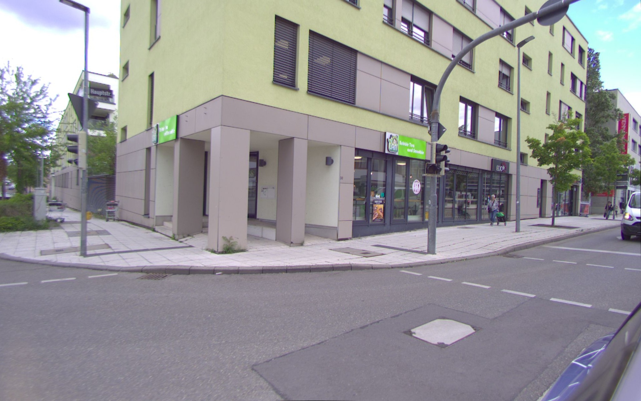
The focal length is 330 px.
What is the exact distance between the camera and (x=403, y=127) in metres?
13.4

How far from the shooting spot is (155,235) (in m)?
11.7

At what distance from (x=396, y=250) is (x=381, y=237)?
2714 mm

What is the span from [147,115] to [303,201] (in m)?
8.70

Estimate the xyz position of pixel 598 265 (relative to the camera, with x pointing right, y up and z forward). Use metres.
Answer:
(6.47, -1.51, 7.60)

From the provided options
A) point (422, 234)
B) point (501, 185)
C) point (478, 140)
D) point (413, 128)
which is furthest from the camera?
point (501, 185)

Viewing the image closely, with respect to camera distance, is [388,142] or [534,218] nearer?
[388,142]

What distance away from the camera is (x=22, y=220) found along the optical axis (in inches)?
482

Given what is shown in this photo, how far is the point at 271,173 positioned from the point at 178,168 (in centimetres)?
356

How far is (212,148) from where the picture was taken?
29.5ft

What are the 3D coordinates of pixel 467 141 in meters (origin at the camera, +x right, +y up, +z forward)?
(7.61, 2.67, 16.67)

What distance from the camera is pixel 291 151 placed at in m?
10.2

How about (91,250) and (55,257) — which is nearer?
(55,257)

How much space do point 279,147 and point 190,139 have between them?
10.3ft

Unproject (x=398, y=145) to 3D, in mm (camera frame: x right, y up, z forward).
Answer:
(3209, 1903, 12922)

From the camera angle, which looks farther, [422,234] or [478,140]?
[478,140]

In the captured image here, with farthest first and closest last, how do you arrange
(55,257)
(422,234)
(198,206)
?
(422,234) → (198,206) → (55,257)

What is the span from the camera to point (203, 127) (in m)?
9.46

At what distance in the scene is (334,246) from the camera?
9.80 metres

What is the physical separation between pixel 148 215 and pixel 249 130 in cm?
734

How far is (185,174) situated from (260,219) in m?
3.45

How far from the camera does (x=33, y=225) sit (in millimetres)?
12384

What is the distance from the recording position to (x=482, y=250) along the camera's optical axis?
9.43m
